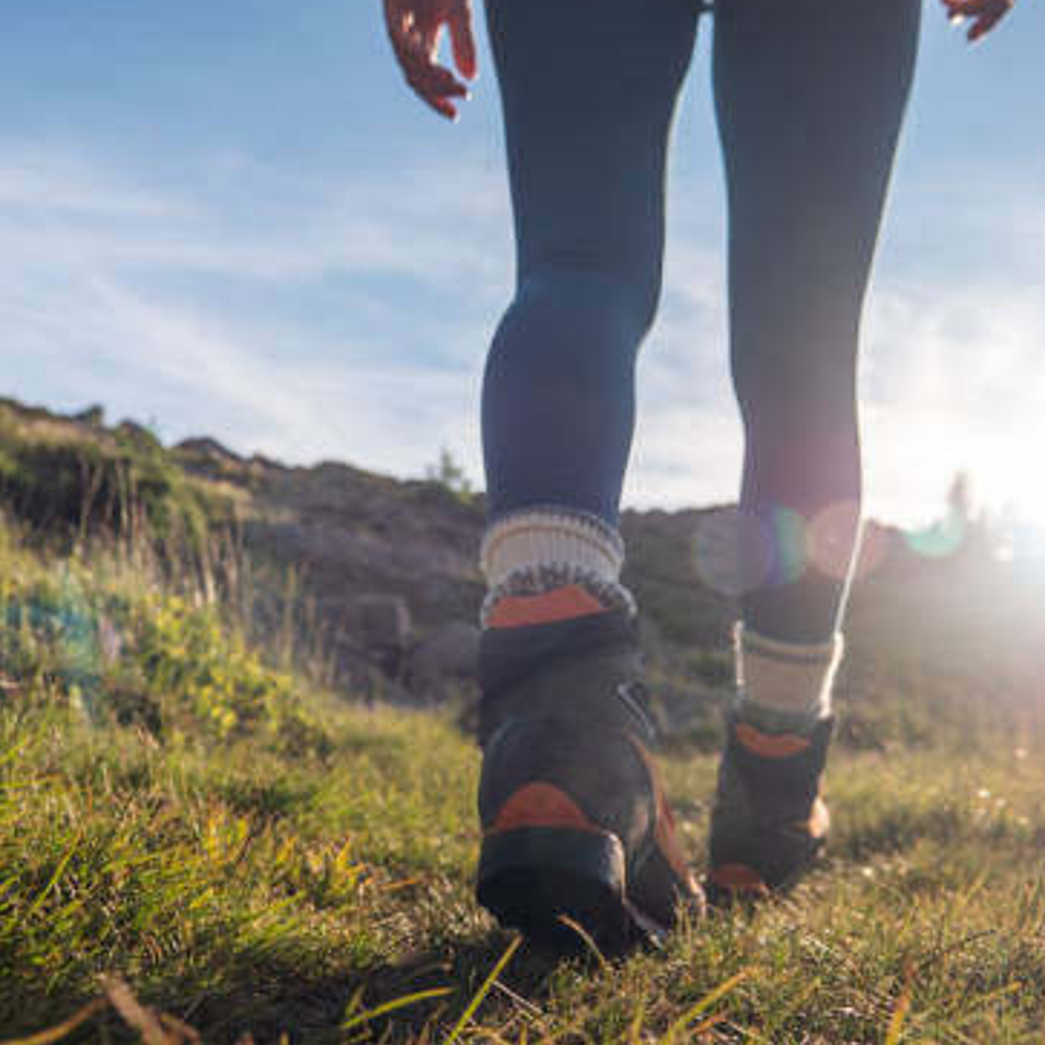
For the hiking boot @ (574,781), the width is 9.0 centimetres.
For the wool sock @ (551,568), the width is 7.4 centimetres.
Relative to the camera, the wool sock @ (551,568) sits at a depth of 57.8 centimetres.
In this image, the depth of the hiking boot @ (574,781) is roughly 52.2 centimetres.
